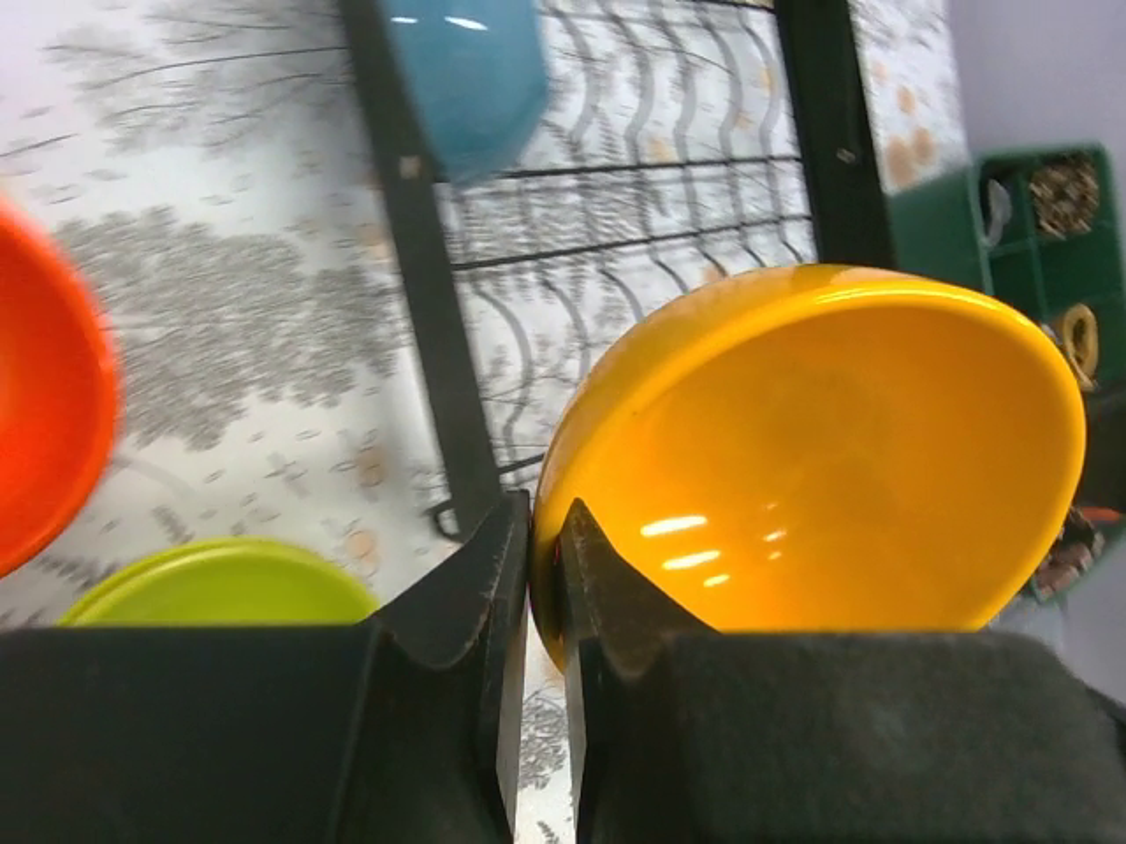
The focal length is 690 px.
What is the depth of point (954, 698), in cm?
3.2
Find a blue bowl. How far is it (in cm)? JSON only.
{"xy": [470, 53], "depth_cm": 21.2}
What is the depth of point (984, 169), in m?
0.44
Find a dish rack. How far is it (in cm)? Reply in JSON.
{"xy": [697, 153], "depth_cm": 40.5}
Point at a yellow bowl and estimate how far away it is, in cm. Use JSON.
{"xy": [815, 447], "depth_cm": 16.5}
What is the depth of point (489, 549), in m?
0.11
